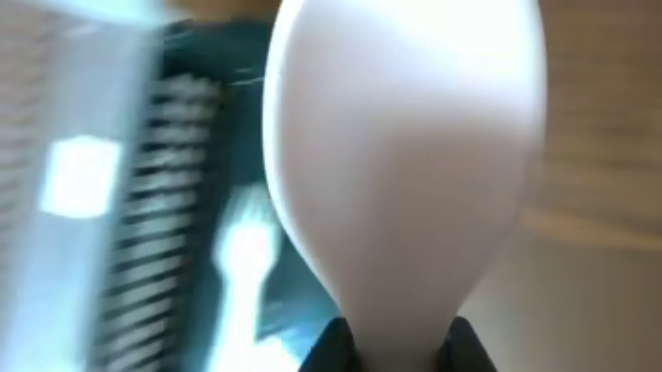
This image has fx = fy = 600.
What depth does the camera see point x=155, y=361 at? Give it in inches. 14.2 inches
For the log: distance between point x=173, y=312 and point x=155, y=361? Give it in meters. 0.029 meters
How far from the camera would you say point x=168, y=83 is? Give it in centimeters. 30.4 centimeters
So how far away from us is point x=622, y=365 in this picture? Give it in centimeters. 32.1 centimeters
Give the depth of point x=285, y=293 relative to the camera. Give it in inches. 14.0 inches
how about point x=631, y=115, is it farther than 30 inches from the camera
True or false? false
